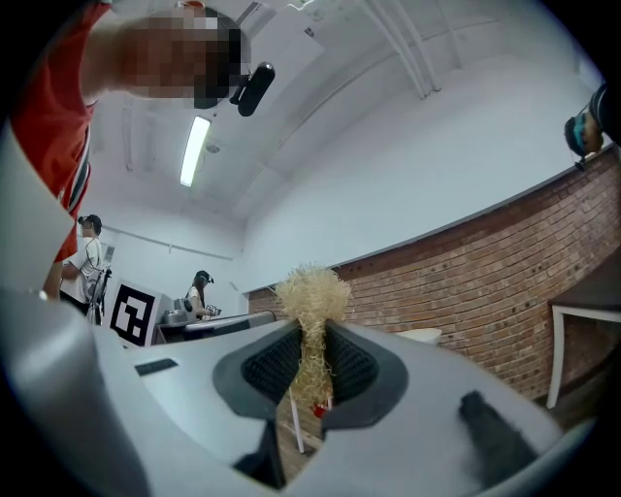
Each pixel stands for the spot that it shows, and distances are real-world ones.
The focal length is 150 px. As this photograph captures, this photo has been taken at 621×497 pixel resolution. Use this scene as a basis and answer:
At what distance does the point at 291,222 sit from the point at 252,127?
1.499 metres

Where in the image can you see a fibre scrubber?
(312,295)

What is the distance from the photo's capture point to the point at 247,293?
276.5 centimetres

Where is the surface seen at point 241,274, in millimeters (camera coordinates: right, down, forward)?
(-1502, 545, 2886)

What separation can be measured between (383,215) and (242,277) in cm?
279.2

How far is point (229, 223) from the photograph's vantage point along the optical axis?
3.101 metres

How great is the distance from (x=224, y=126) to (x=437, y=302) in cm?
305.9

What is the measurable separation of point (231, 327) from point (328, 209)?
60.39 inches

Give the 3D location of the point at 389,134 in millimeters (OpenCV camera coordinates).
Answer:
(797, -1178, 1182)

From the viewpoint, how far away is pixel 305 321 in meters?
0.102

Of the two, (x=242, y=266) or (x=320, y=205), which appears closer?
(x=320, y=205)

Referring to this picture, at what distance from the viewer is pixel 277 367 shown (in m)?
0.071

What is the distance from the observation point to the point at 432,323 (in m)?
0.771

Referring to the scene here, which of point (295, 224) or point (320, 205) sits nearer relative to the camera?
point (320, 205)

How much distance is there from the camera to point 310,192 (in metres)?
1.851

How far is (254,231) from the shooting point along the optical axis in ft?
9.426

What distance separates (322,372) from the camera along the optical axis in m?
0.094
